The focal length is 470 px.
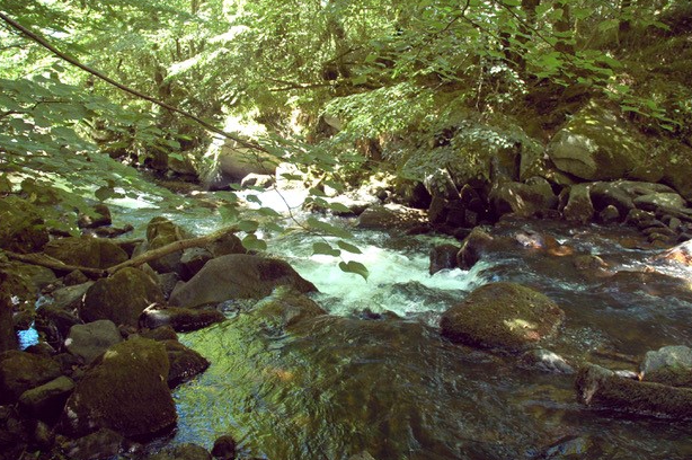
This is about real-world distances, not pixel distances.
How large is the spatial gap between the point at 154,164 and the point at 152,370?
15.7 m

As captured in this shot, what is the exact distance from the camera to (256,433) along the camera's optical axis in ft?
10.7

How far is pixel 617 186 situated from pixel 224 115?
10793 mm

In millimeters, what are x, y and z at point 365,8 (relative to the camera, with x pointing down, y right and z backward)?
(-4887, 436, -10334)

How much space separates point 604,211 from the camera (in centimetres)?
886

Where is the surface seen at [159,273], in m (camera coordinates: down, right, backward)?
(0.61, -2.62, -6.62)

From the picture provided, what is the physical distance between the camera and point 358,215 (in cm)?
1050

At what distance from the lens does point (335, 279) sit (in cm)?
681

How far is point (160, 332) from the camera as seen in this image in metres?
4.40

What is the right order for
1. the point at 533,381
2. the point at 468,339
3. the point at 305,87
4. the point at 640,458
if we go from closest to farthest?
the point at 640,458 → the point at 533,381 → the point at 468,339 → the point at 305,87

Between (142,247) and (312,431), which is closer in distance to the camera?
(312,431)

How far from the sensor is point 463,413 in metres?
3.52

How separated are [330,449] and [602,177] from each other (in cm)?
870

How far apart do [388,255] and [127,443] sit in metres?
5.35

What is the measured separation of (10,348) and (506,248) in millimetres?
6422

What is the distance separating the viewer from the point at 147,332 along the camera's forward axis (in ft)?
15.1

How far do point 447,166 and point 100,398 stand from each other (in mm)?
7180

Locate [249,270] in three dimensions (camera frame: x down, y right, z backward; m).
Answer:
(0.51, -1.24, -6.06)

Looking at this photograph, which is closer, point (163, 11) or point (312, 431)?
point (312, 431)

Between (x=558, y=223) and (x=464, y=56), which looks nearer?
(x=464, y=56)

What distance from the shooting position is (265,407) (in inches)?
140

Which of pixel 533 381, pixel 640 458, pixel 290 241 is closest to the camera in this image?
pixel 640 458

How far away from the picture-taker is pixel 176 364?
3.93 meters
